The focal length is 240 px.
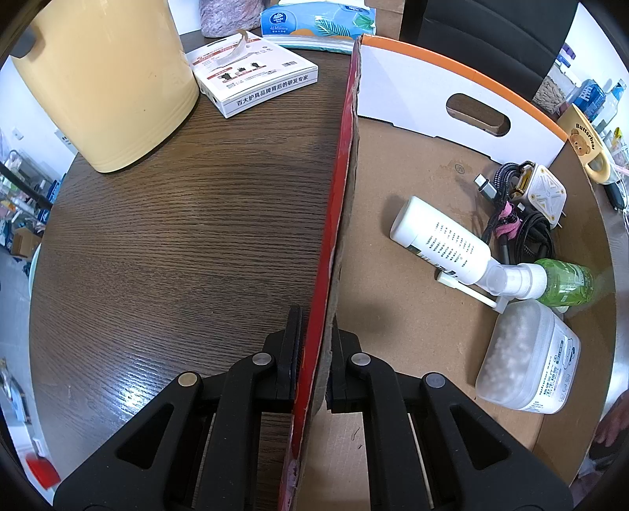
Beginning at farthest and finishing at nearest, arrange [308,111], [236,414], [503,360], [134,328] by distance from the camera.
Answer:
[308,111] → [134,328] → [503,360] → [236,414]

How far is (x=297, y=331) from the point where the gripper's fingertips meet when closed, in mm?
36

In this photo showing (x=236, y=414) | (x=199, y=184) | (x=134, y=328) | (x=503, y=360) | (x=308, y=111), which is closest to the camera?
(x=236, y=414)

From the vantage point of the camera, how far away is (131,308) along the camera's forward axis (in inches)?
4.89

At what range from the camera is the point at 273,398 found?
6.4cm

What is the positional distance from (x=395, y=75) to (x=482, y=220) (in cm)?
12.2

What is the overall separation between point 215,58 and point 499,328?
0.340 metres

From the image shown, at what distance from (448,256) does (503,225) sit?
70mm

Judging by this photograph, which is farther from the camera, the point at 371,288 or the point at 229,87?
the point at 229,87

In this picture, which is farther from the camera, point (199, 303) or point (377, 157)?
point (377, 157)

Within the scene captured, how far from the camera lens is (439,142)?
0.556ft

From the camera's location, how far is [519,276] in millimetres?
97

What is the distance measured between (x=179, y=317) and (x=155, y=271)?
0.116ft

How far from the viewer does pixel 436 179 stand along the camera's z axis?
0.157 m

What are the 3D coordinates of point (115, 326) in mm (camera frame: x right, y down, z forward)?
(-135, 53, 119)

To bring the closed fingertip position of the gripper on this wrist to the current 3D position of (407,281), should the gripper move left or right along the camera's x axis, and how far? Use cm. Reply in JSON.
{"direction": "right", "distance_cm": 5.5}

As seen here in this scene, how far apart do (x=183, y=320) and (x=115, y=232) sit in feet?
0.309

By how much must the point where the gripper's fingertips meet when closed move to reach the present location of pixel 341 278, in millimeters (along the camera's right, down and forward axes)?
(16, -19, 3)

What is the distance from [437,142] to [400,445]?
20.4cm

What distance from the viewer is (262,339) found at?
12.3cm

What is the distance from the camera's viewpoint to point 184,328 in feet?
0.403

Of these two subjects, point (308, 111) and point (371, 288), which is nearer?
point (371, 288)

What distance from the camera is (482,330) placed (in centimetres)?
12.4

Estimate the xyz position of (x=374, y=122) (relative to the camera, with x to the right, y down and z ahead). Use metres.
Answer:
(0.049, -0.101, 0.171)

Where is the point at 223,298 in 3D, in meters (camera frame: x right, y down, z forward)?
(-0.051, 0.027, 0.129)

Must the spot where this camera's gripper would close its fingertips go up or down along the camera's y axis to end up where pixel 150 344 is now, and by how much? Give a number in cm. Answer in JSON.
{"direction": "down", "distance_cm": 2.4}

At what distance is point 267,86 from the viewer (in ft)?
0.551
